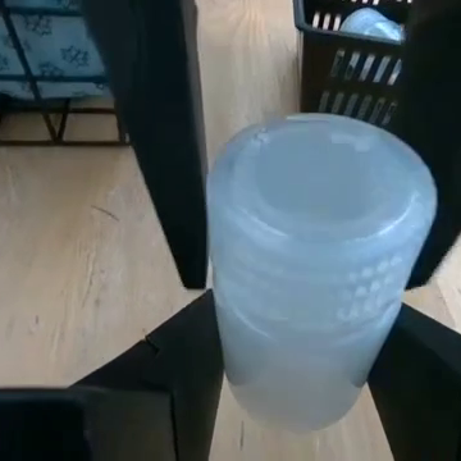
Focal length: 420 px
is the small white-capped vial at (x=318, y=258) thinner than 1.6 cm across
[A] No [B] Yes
A

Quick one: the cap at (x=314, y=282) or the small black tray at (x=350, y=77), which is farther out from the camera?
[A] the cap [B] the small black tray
B

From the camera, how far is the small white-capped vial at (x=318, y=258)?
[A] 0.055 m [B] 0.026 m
A

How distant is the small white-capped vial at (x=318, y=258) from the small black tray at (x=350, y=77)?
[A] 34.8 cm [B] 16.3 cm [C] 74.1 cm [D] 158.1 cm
B

